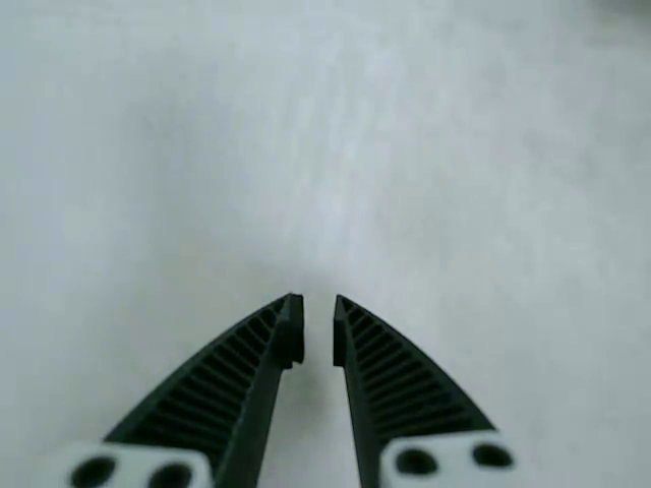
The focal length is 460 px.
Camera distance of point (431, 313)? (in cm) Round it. 14 centimetres.
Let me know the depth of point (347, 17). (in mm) 168 millimetres.
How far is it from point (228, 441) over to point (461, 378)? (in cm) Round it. 8 centimetres.
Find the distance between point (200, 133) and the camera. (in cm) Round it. 18 centimetres.
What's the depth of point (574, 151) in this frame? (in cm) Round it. 14 centimetres.
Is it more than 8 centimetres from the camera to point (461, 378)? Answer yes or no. Yes.
